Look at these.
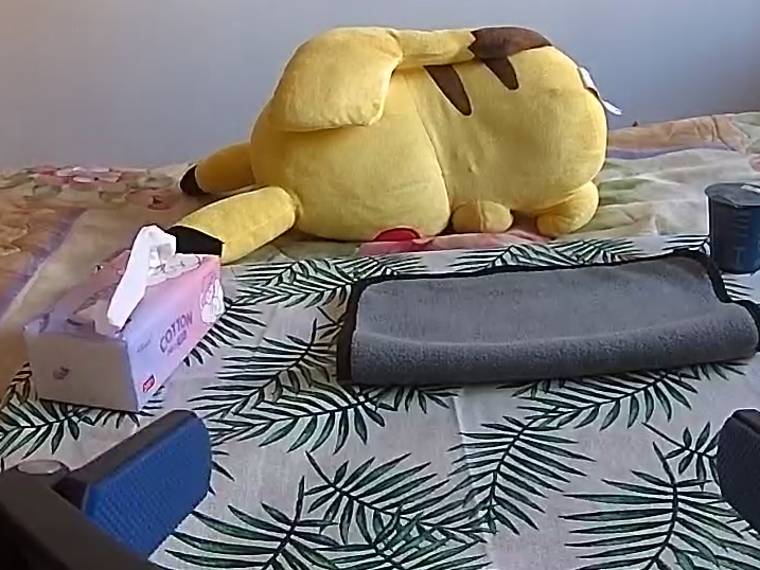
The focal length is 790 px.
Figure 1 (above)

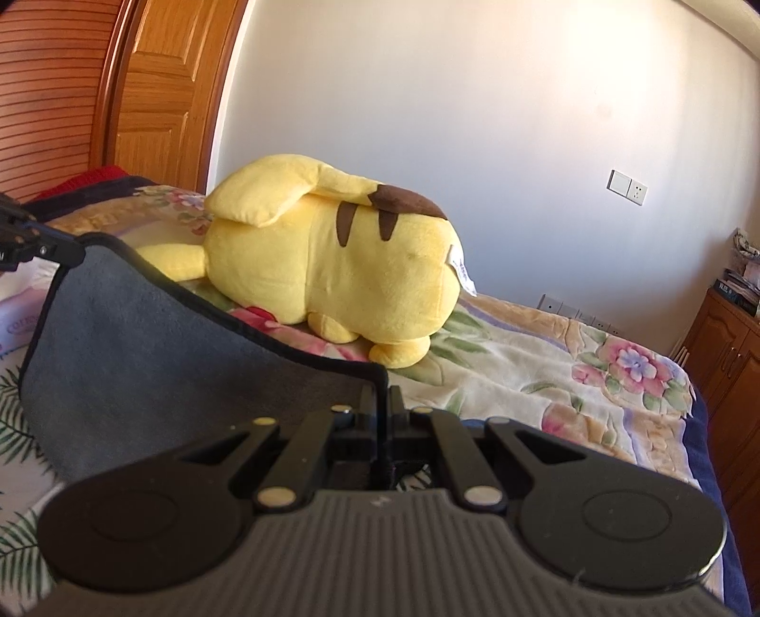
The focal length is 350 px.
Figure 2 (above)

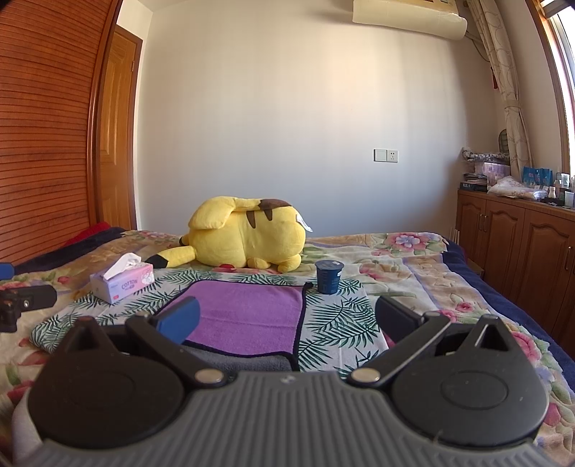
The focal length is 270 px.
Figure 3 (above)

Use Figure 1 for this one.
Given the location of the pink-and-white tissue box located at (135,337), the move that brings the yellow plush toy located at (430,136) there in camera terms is 0.171 m left, 0.168 m down and 0.352 m back.
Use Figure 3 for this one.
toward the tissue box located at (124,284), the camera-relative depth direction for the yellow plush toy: closer
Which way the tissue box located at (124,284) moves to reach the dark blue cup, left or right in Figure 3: right.
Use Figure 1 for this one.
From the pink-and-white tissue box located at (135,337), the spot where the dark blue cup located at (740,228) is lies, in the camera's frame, 0.445 m right, 0.071 m up and 0.187 m forward.
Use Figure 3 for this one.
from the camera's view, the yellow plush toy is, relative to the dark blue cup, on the left.
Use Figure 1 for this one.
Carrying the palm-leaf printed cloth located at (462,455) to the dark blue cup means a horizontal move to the right in the frame.
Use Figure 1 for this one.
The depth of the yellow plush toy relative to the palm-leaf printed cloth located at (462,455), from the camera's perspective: farther.
